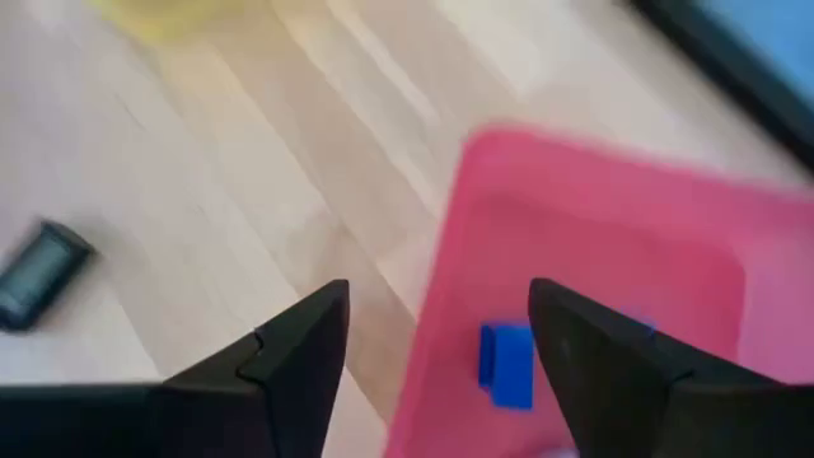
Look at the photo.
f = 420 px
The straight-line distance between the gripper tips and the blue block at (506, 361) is 84 mm.
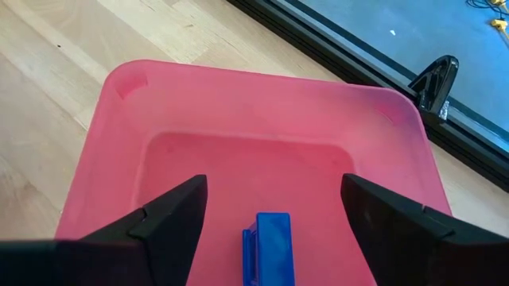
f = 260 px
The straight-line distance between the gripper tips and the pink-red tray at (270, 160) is 96 mm.
